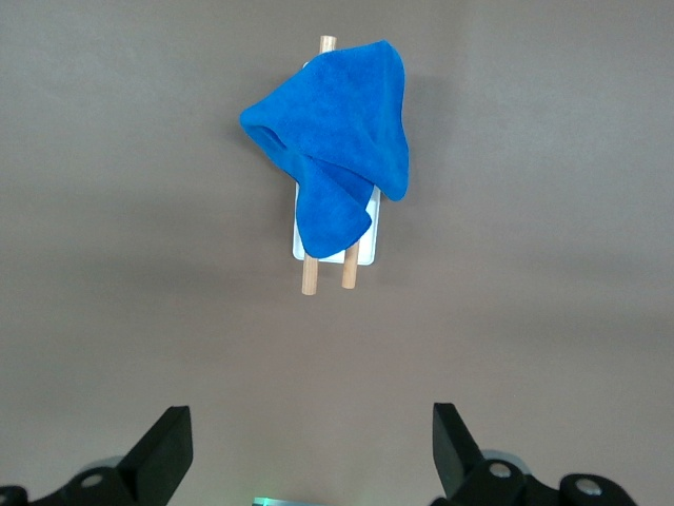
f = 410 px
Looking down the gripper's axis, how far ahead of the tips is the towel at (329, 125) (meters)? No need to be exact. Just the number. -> 0.21
